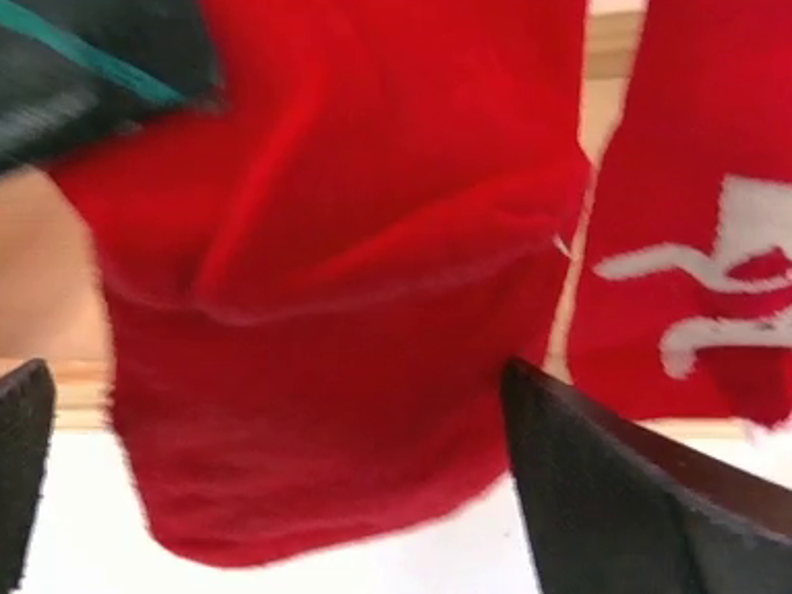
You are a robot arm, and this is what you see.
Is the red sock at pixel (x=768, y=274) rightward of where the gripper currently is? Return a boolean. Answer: True
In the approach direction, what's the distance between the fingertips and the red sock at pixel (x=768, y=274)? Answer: 2.5 cm
